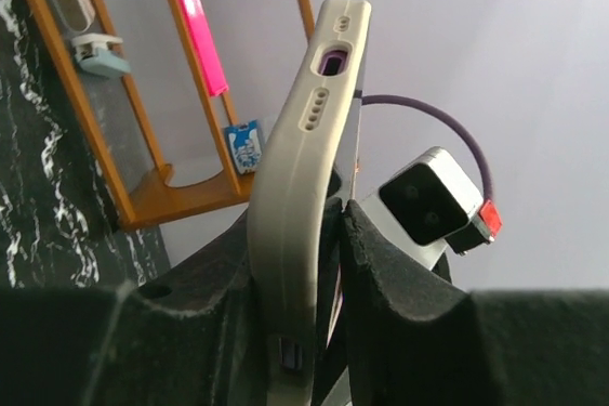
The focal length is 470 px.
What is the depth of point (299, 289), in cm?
8.6
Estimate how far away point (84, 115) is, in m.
0.516
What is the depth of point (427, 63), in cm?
74.8
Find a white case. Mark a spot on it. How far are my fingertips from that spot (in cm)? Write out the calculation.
Where the fingertips would meet: at (307, 206), depth ≈ 14.9 cm
White case: at (302, 143), depth ≈ 8.6 cm
Ahead = object depth - fingertip depth = 8.6 - 14.9 = -6.3 cm
Right of the fingertips ≈ 0.0 cm
Down from the fingertips ≈ -1.9 cm
Distance = √(ahead² + right² + down²) = √((-6.3)² + 0.0² + (-1.9)²) = 6.6 cm
